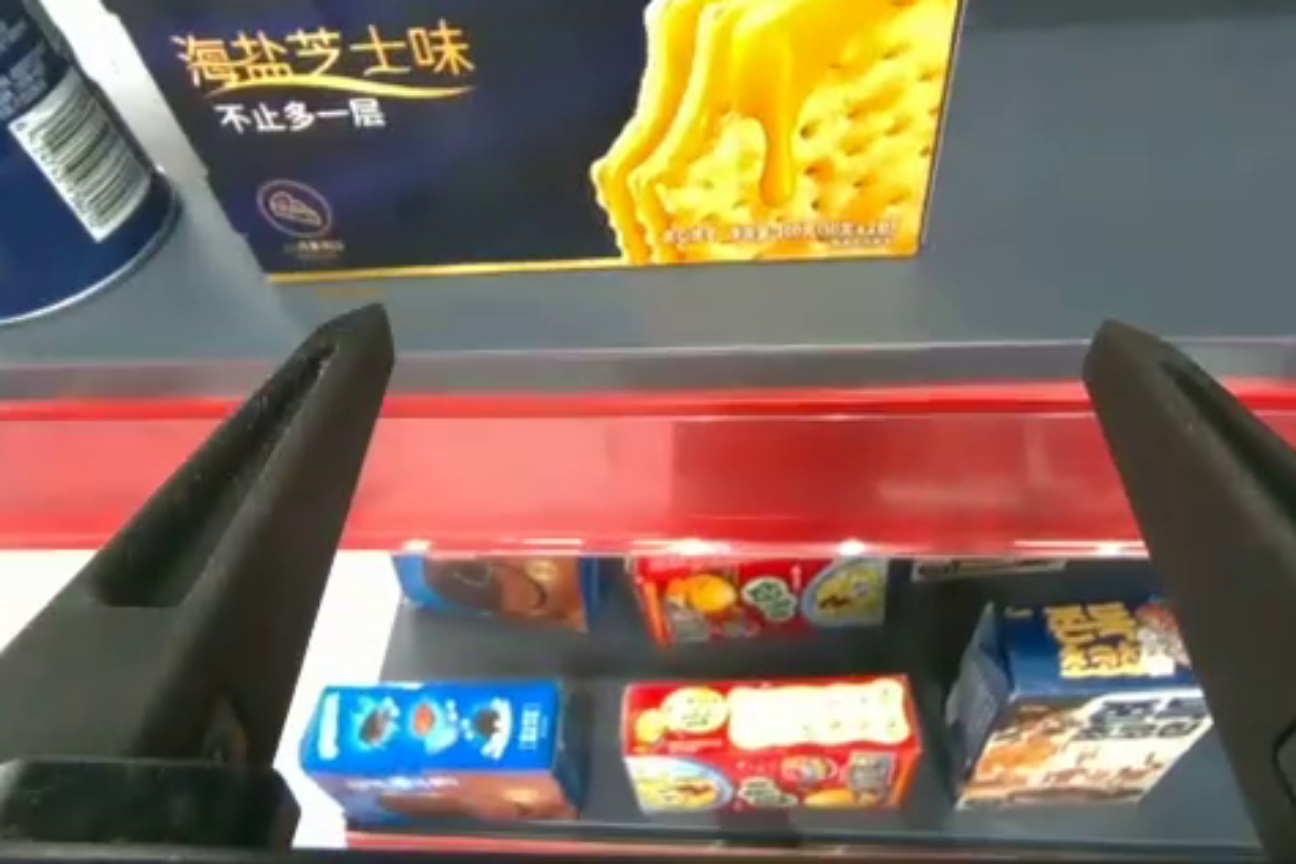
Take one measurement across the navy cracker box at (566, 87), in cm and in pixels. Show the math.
Physical size ≈ 16.7 cm
Edge pixels: (157, 87), (950, 87)
Size in the image = 950 - 157 = 793 px
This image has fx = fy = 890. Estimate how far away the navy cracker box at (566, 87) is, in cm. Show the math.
Depth = focal length * physical size / size in the image = 890 * 16.7 / 793 = 18.7 cm
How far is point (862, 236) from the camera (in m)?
0.205
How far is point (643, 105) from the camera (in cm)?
17.9
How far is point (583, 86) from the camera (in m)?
0.178
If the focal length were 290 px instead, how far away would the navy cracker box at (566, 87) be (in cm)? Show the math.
Depth = focal length * physical size / size in the image = 290 * 16.7 / 793 = 6.1 cm
